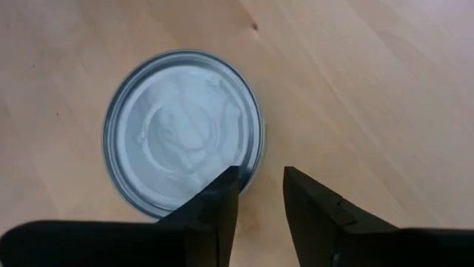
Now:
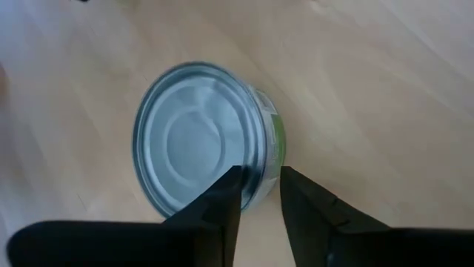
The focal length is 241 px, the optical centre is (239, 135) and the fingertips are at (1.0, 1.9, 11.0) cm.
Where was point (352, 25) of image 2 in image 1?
[280, 58]
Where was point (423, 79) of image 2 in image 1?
[327, 114]
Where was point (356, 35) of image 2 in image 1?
[283, 67]
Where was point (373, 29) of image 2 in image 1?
[296, 65]
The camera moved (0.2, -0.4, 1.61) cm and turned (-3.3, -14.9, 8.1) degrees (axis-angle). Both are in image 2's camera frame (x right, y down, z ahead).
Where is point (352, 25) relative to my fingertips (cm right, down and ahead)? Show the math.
Same point in image 1: (280, 58)
Lens distortion: small, but there's too little parallax to triangulate reliably
Depth by eye ≈ 10.9 cm
Right of the camera ≈ 5.2 cm
Down from the camera ≈ -5.1 cm
From the fingertips = (right, down, depth) - fingertips = (5.2, -5.1, 10.9) - (1.0, 1.9, 11.0) = (4.2, -7.0, -0.1) cm
Between the fingers? no
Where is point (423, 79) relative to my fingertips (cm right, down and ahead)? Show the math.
Same point in image 1: (327, 114)
Lens distortion: small, but there's too little parallax to triangulate reliably
Depth by eye ≈ 9.8 cm
Right of the camera ≈ 7.6 cm
Down from the camera ≈ -2.3 cm
From the fingertips = (right, down, depth) - fingertips = (7.6, -2.3, 9.8) - (1.0, 1.9, 11.0) = (6.6, -4.2, -1.2) cm
Between the fingers? no
